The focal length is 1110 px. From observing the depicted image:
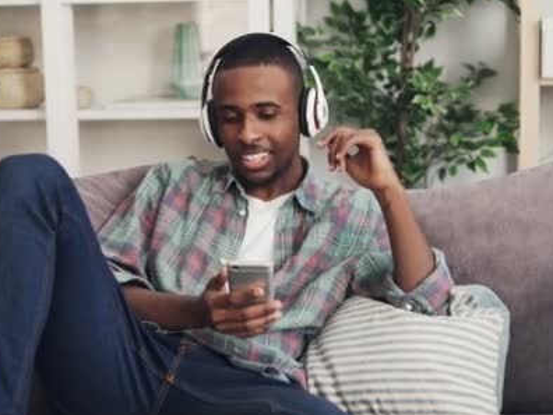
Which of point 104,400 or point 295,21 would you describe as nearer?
point 104,400

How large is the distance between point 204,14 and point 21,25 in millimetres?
468

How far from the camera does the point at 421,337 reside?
5.08 feet

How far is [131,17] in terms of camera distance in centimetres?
279

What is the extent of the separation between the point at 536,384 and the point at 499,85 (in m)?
1.49

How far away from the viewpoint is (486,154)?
283 cm

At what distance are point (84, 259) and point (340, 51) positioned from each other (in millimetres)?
1487

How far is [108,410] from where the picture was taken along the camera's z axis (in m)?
1.57

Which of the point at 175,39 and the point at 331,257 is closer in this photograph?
the point at 331,257

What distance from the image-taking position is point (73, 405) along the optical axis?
62.4 inches

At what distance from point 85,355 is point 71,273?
4.9 inches

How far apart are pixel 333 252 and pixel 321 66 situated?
122 centimetres

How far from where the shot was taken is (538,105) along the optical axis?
2722 millimetres

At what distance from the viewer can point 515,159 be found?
3021 millimetres

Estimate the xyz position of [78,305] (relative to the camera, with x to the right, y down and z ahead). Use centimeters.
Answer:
(-27, 13, 153)

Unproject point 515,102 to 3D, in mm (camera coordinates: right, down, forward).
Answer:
(641, -280, 2986)

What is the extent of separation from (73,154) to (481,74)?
1.09m

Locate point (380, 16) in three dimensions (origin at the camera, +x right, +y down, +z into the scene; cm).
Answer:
(27, -49, 286)

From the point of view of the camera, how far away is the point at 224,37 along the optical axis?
2.77m

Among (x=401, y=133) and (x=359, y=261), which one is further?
(x=401, y=133)

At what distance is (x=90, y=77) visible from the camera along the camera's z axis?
2826 mm
